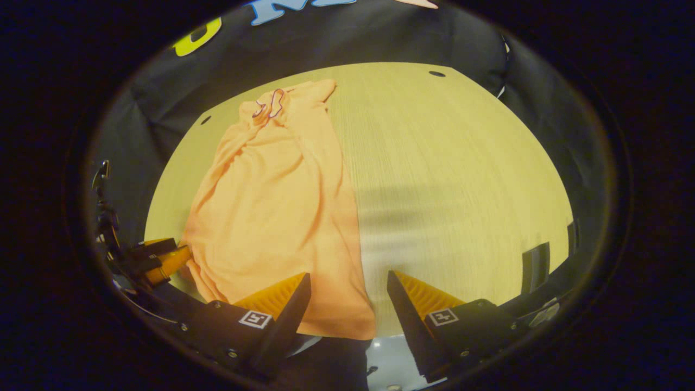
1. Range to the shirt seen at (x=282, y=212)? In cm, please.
19.6 cm
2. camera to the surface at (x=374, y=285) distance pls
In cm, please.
15.0 cm
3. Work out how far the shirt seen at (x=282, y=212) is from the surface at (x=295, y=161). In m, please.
0.083 m
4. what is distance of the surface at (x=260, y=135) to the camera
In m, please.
0.270 m
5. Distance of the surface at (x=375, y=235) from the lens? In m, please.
0.172 m
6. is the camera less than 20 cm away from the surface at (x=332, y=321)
yes
